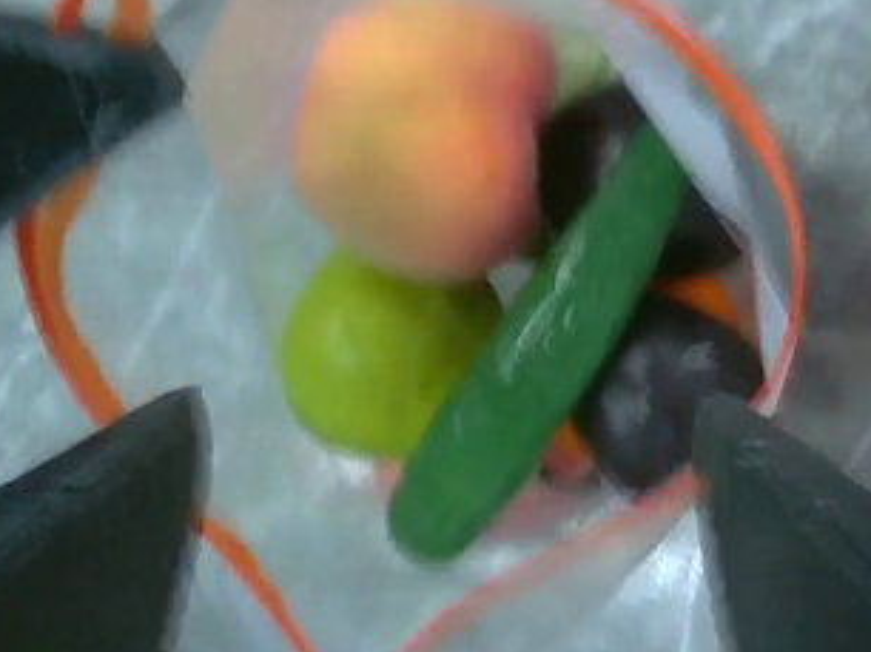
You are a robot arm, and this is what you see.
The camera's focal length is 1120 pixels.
Q: what's the camera-frame offset from the dark fruit seen at (587, 135) to the green cucumber seen at (493, 431) (left/right, up/down, forward/back)? [cm] Count right and up and forward as positive.
A: [-2.5, -7.8, -1.0]
Q: Does the green cucumber seen at (493, 431) exceed the width that fits between gripper fingers opened to 1 centimeter? (yes/no)
A: yes
